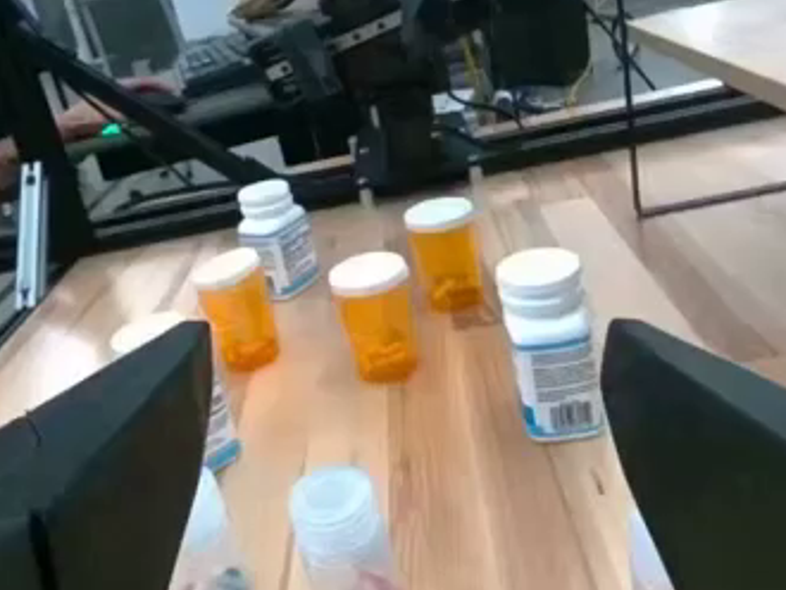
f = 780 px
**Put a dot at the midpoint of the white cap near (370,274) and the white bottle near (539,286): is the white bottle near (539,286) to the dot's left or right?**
right

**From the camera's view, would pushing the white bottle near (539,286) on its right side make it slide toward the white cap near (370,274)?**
yes

